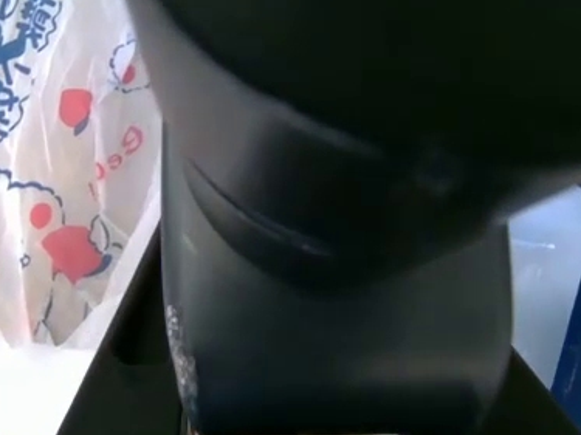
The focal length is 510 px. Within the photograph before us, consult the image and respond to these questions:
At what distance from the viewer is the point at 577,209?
0.453 ft

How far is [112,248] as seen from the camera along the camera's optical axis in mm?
296

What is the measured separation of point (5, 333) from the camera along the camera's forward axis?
287 mm

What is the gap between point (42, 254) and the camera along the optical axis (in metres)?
0.307

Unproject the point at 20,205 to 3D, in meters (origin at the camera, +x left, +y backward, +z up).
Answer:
(0.167, -0.295, 0.008)

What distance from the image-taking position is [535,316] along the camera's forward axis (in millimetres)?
139

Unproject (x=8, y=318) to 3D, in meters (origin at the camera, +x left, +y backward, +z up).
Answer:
(0.174, -0.291, -0.062)

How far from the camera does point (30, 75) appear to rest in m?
0.283

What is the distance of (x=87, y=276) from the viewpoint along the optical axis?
29.8cm

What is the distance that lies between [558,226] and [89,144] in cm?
26.8

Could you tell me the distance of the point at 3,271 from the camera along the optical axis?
0.291m

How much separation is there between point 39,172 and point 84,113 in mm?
47

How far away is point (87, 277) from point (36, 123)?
0.100m

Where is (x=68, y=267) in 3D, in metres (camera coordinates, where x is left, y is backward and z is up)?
(0.140, -0.303, -0.031)

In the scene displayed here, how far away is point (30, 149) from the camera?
0.292 metres
